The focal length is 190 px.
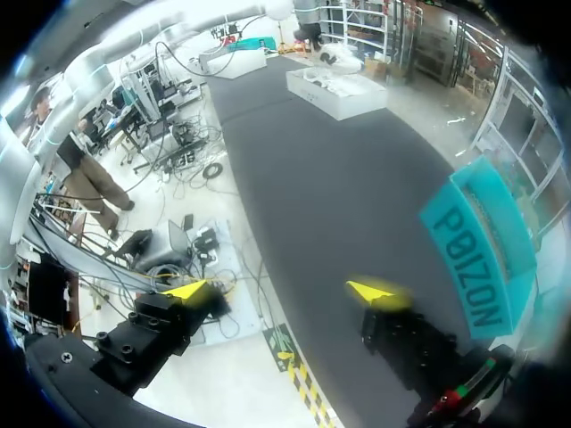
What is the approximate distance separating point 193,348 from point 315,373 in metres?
1.044

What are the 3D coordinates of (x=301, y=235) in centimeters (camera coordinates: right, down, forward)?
(4.8, 4.6, 41.7)

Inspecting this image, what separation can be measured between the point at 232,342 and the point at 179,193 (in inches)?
52.19

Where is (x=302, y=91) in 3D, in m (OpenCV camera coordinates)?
(0.098, -0.541, 0.693)

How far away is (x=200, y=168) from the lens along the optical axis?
5.502 feet

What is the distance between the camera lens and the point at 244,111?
0.722 metres

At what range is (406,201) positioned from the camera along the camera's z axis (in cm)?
41.9

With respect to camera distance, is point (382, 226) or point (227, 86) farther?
point (227, 86)

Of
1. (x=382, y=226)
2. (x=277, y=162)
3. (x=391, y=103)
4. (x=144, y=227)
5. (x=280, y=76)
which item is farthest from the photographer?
(x=391, y=103)

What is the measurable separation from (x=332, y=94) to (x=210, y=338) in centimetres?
131.3

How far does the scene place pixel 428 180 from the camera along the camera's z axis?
1.438 feet

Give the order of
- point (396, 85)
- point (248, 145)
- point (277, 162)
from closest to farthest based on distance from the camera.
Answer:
point (277, 162)
point (248, 145)
point (396, 85)

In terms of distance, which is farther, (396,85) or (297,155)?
(396,85)

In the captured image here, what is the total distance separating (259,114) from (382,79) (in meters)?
3.145

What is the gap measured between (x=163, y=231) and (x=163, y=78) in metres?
3.585

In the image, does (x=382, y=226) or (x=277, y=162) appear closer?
(x=382, y=226)

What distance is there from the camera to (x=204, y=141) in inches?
72.73

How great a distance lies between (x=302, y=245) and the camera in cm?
40.6

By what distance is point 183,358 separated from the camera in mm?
865

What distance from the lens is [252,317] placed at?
928 millimetres

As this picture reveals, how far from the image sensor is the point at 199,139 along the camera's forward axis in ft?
5.956

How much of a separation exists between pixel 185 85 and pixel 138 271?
399.2 centimetres

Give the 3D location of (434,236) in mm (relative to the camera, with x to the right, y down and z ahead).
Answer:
(383, 53, 346)
